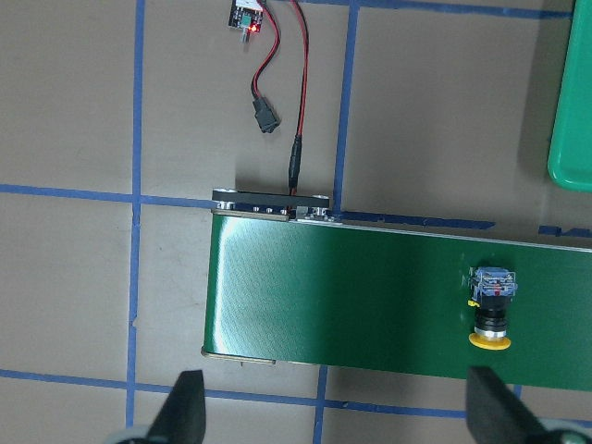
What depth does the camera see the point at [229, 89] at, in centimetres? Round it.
49cm
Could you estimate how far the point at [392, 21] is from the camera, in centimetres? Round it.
48cm
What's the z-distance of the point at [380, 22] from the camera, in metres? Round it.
0.48m
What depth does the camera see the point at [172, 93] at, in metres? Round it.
0.50m
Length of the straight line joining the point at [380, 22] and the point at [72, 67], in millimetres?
356mm
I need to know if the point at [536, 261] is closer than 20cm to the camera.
No
